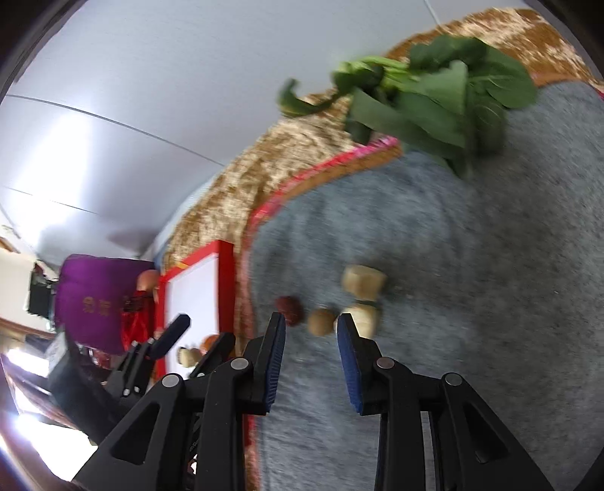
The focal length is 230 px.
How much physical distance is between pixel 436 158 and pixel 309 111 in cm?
7.9

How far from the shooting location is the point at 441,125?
0.096m

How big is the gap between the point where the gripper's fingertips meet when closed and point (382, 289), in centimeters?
5.7

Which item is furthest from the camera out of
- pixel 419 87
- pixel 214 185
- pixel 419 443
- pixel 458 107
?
pixel 214 185

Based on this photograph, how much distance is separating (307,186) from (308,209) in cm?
2.2

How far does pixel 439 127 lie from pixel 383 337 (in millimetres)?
136

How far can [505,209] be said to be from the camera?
96 mm

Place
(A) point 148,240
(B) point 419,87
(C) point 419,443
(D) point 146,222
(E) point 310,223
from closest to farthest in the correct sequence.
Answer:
(C) point 419,443 < (B) point 419,87 < (E) point 310,223 < (D) point 146,222 < (A) point 148,240

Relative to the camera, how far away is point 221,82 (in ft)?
0.675

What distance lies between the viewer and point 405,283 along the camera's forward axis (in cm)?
14.3

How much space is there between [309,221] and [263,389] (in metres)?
0.144

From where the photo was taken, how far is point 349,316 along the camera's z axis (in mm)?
116

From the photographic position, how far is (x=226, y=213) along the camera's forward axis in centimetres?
30.6

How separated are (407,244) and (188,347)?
0.350m

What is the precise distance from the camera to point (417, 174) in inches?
5.32

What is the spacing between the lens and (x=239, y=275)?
0.257 meters

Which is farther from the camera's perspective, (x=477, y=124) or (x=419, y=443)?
(x=477, y=124)

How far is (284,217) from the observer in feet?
0.680

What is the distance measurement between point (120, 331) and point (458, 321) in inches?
27.92

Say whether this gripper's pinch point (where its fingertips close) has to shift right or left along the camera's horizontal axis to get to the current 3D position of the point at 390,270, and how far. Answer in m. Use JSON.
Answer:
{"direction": "right", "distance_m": 0.054}

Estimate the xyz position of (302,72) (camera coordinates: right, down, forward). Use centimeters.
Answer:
(-0.7, -21.7, 20.7)

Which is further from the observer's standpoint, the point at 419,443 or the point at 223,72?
the point at 223,72

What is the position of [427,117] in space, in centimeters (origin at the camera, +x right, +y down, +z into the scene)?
(6.9, -8.3, 10.5)

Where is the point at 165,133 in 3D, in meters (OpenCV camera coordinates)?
(-0.217, -0.191, 0.267)

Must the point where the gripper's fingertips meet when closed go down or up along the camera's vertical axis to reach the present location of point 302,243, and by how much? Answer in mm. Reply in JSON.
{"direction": "up", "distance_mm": 49}

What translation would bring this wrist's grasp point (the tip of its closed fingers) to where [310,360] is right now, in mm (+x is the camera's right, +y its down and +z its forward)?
(0, 47, 51)

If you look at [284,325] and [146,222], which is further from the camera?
[146,222]
